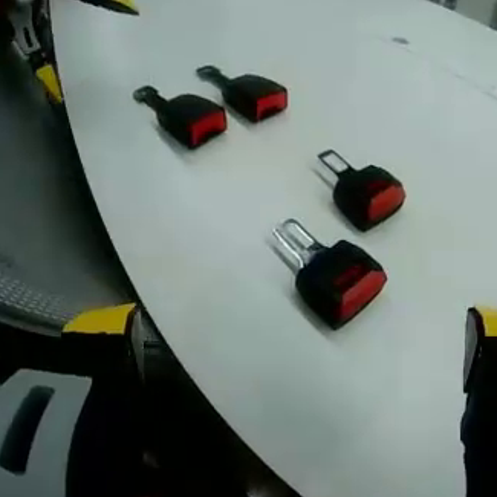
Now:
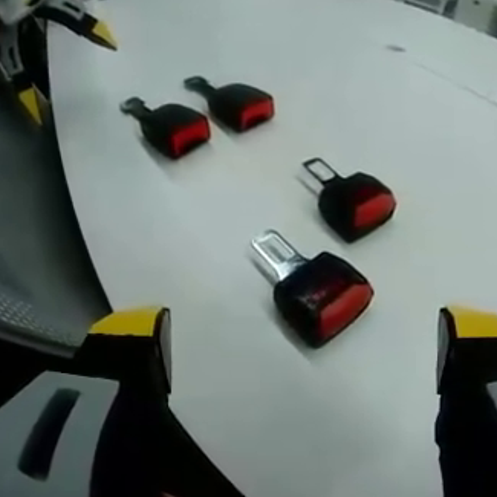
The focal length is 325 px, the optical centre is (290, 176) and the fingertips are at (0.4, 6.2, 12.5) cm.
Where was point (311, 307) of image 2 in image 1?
[333, 292]
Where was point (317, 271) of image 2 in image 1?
[336, 258]
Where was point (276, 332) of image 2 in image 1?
[297, 315]
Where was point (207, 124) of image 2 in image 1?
[223, 115]
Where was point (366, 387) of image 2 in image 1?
[382, 366]
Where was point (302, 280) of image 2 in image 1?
[322, 267]
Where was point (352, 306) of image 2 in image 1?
[369, 291]
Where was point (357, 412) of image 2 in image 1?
[374, 389]
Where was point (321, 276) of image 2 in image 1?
[341, 263]
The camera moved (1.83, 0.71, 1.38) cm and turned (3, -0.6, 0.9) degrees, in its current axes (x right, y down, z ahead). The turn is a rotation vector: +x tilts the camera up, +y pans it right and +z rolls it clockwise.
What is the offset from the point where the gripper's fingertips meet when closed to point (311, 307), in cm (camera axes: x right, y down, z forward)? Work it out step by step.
Same point in image 1: (333, 292)
Lens distortion: small
Corrected for the turn = (333, 292) rotated by (-3, 0.6, -0.9) degrees = (339, 311)
Disparity in x = 339 - 311 = 28 px
Pixels from centre = 339 - 290 = 49 px
Depth = (focal length * move right - pixels from centre * move ahead) / disparity = (325 * 1.83 - 49 * 1.38) / 28 = (594.75 - 67.62) / 28 = 527.13 / 28 = 18.8 cm
Right of the camera ~ 1.3 cm
Down from the camera ~ 8.1 cm
From the fingertips = (right, down, depth) - fingertips = (1.3, 8.1, 18.8) - (0.4, 6.2, 12.5) = (0.9, 1.9, 6.3) cm
Between the fingers? no
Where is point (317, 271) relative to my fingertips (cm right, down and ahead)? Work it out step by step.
Same point in image 1: (336, 258)
Lens distortion: small
Corrected for the turn = (336, 258) rotated by (-3, 0.6, -0.9) degrees = (342, 276)
Disparity in x = 342 - 317 = 25 px
Pixels from centre = 342 - 290 = 52 px
Depth = (focal length * move right - pixels from centre * move ahead) / disparity = (325 * 1.83 - 52 * 1.38) / 25 = (594.75 - 71.76) / 25 = 522.99 / 25 = 20.9 cm
Right of the camera ~ 1.8 cm
Down from the camera ~ 6.3 cm
From the fingertips = (right, down, depth) - fingertips = (1.8, 6.3, 20.9) - (0.4, 6.2, 12.5) = (1.4, 0.1, 8.4) cm
Between the fingers? no
